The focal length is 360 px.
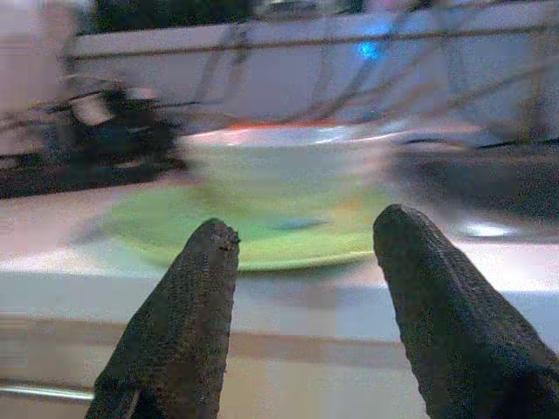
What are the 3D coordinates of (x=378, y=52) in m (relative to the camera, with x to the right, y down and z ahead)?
(0.164, -0.272, 0.592)

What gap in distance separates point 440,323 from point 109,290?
0.20m

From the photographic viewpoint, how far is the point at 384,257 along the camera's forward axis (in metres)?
0.10

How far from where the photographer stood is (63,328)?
0.697 ft

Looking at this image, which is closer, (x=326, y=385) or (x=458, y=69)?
(x=326, y=385)

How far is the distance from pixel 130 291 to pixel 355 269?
132mm

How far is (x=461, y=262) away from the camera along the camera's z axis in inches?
2.84

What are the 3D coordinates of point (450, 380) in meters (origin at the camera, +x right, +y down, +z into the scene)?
(0.031, 0.030, 0.064)

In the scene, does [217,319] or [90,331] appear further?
[90,331]

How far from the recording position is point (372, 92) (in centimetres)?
61.9

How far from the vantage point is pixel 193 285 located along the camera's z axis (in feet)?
0.23

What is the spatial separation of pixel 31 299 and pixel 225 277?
199 mm

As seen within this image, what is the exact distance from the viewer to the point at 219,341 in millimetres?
77

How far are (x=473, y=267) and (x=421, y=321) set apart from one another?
0.051ft

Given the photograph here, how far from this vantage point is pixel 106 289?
0.21 metres

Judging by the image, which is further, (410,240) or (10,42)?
(10,42)

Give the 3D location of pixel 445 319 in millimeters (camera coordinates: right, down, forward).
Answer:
(30, 20, 65)

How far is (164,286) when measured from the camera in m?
0.07

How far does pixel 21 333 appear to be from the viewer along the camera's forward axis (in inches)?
8.67

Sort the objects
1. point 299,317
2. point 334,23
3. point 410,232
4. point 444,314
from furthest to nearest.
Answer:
point 334,23 > point 299,317 > point 410,232 > point 444,314

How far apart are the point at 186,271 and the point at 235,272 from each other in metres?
0.02

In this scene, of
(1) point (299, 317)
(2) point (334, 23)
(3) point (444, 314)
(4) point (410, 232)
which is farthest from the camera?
(2) point (334, 23)

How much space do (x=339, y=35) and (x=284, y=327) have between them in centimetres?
54.9
